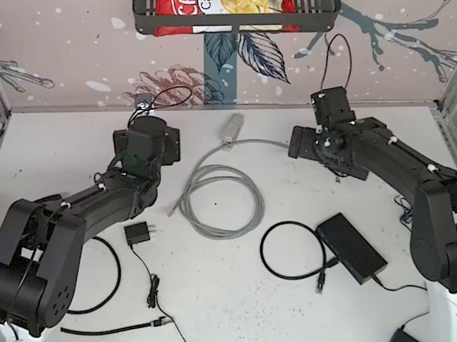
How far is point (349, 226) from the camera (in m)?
0.983
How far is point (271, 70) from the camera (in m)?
1.208
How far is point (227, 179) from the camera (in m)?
1.068
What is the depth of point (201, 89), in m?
1.239
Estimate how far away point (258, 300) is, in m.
0.901
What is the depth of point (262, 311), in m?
0.889
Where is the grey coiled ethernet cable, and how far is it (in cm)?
(197, 174), 108.3 cm
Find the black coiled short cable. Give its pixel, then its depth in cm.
(320, 275), 93.0 cm
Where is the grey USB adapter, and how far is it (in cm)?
(232, 129), 114.9 cm
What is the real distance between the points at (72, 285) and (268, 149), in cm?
69.6
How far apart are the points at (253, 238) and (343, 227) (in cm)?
18.9
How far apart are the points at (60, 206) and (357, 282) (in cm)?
62.3
